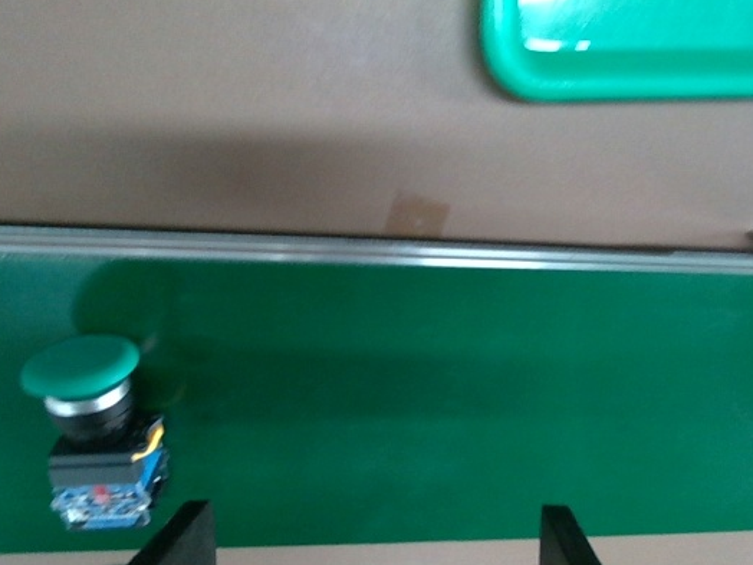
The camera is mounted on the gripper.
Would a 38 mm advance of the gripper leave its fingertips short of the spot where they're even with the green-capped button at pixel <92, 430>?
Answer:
yes
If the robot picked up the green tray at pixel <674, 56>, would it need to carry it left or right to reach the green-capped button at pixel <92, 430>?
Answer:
left
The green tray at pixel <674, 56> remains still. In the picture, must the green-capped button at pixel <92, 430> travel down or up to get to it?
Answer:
up
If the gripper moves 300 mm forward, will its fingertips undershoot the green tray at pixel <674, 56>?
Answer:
no
